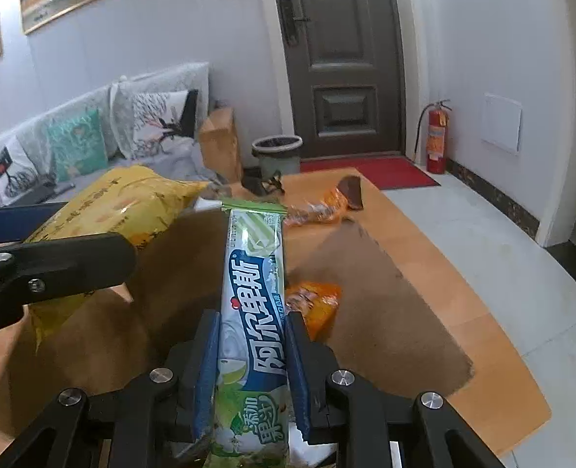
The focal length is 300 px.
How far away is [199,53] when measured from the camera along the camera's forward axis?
4.915 feet

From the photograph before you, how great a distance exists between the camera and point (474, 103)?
1467 millimetres

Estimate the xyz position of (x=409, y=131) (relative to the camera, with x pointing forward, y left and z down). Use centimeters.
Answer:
(208.7, -94.9, -77.6)

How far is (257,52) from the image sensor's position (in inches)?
61.61

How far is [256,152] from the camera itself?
1575 millimetres

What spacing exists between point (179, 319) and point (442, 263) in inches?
14.98

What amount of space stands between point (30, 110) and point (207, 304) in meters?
2.220

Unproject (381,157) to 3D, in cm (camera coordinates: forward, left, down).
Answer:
(220.7, -73.5, -58.5)

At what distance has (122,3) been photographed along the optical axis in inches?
47.76

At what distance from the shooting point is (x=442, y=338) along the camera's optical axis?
13.2 cm

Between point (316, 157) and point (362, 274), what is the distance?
208.8cm

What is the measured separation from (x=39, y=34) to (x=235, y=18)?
1.337 metres

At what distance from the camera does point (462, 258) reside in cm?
116.1

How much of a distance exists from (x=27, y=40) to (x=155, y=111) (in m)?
1.229

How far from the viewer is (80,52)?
51.23 inches

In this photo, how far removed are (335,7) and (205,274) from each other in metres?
2.167

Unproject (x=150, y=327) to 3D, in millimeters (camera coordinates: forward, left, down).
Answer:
(240, 121, 84)

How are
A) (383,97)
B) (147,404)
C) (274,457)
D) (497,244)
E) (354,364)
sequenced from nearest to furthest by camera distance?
1. (147,404)
2. (274,457)
3. (354,364)
4. (497,244)
5. (383,97)

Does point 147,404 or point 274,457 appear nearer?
point 147,404

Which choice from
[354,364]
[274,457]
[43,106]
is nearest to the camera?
[274,457]

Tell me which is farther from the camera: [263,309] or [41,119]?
[41,119]

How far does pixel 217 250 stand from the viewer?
21.4cm

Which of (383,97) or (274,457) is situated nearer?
(274,457)
